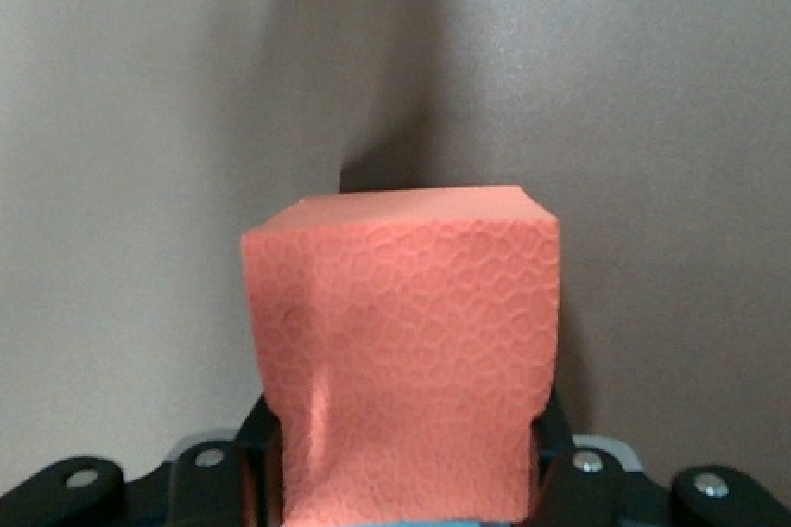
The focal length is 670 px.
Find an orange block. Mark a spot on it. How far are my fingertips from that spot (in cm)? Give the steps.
Where the fingertips would meet: pixel (414, 421), depth ≈ 16.4 cm
Orange block: pixel (406, 306), depth ≈ 12.5 cm
Ahead = object depth - fingertip depth = 12.5 - 16.4 = -3.9 cm
Right of the fingertips ≈ 0.1 cm
Down from the fingertips ≈ -3.6 cm
Total distance = √(ahead² + right² + down²) = √((-3.9)² + 0.1² + (-3.6)²) = 5.3 cm
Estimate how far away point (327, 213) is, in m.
0.146
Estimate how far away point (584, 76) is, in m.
0.195
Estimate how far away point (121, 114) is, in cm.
21.3
